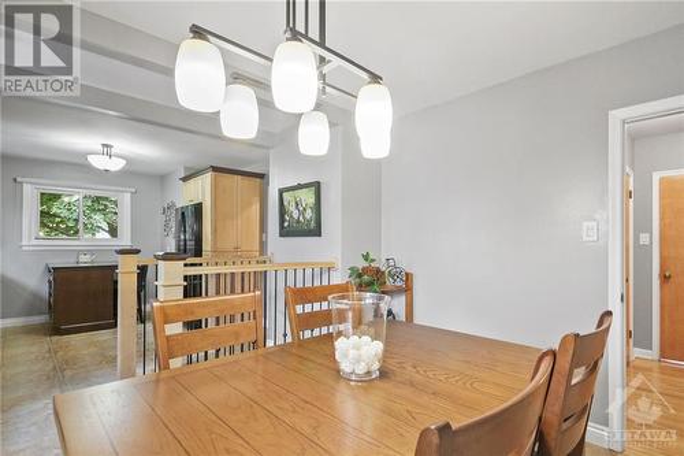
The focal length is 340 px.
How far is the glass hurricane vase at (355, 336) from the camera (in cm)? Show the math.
Edges: (359, 291), (359, 381)
Actual span ≈ 30.3 cm
Span in pixels = 381 - 291 = 90 px
Distance = focal length · actual span / span in pixels = 340 · 30.3 / 90 = 114.5 cm
